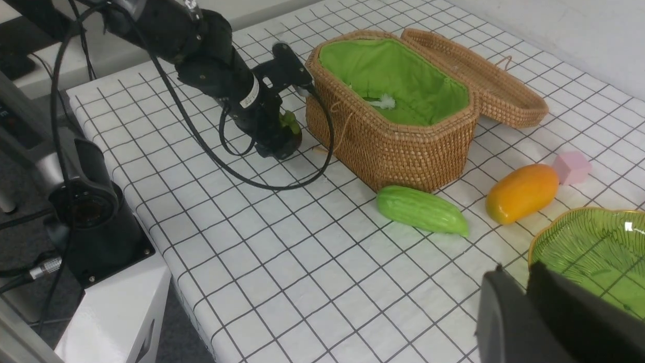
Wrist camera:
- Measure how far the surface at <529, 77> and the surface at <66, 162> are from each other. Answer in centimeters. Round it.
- Approx. 79 centimeters.
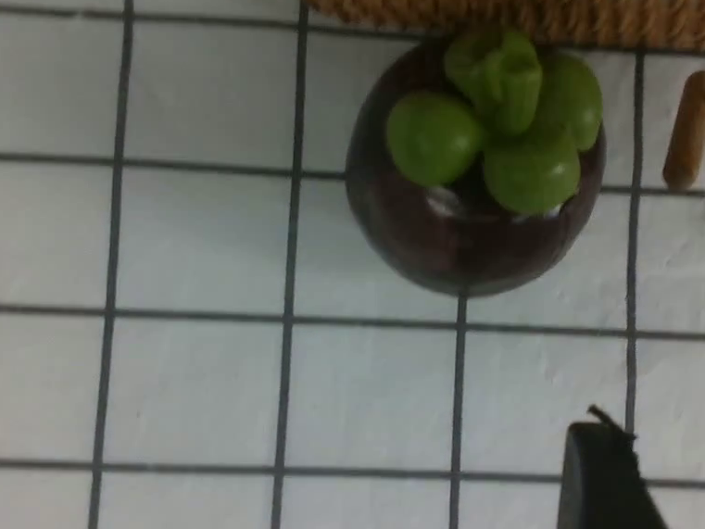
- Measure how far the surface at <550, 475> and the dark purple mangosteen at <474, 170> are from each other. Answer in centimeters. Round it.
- Approx. 10 centimeters.
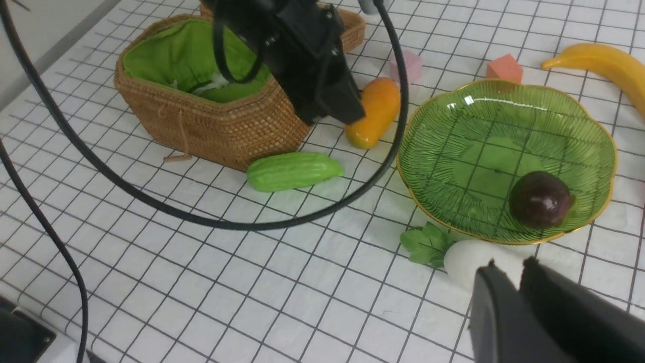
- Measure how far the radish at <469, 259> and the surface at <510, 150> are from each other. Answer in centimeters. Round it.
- Approx. 20 centimeters.
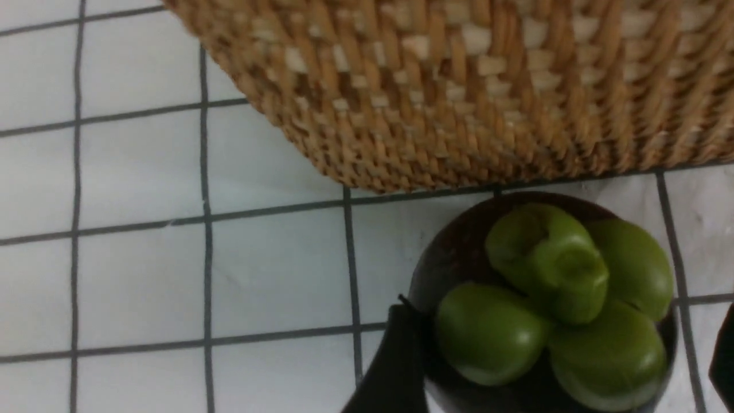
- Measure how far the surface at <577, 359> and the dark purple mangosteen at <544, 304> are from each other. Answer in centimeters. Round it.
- Approx. 1 centimeter.
